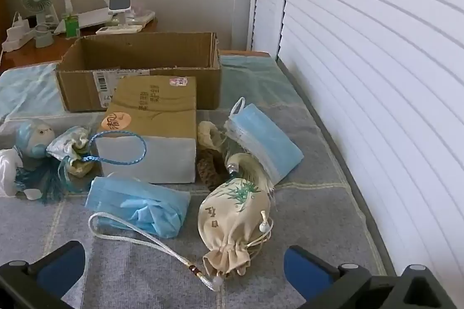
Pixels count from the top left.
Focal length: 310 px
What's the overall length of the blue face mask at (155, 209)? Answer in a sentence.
Lengthwise, the blue face mask at (155, 209) comes in at around 8.6 centimeters.
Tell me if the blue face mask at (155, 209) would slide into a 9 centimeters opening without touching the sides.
yep
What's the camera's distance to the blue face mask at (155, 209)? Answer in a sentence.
In camera coordinates, the blue face mask at (155, 209) has a depth of 25.5 centimeters.
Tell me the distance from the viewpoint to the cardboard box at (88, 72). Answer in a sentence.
In this image, the depth of the cardboard box at (88, 72) is roughly 37.8 centimeters.
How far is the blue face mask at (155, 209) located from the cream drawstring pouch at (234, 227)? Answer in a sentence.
The distance from the blue face mask at (155, 209) to the cream drawstring pouch at (234, 227) is 6.8 centimeters.
